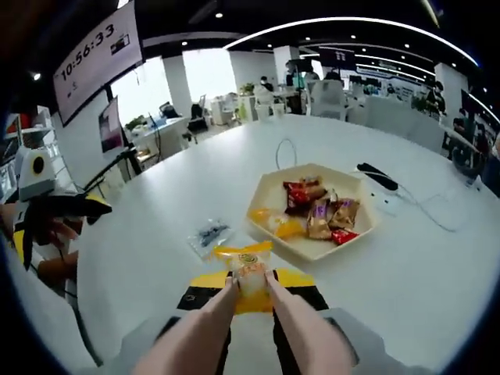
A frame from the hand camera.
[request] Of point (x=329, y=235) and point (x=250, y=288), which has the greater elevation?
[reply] Point (x=250, y=288) is higher.
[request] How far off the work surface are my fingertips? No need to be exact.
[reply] The tips are 8 cm up.
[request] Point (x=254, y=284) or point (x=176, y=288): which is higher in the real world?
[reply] Point (x=254, y=284) is higher.
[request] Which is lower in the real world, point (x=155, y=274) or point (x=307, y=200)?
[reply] It's point (x=155, y=274).
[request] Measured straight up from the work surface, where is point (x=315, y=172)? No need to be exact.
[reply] Its height is 2 cm.
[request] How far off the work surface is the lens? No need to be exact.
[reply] It's 20 cm up.
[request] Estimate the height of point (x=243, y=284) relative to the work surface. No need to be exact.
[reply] It's 8 cm up.
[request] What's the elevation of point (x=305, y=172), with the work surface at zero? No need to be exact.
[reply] Its height is 2 cm.
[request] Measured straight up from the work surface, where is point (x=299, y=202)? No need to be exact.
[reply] Its height is 3 cm.
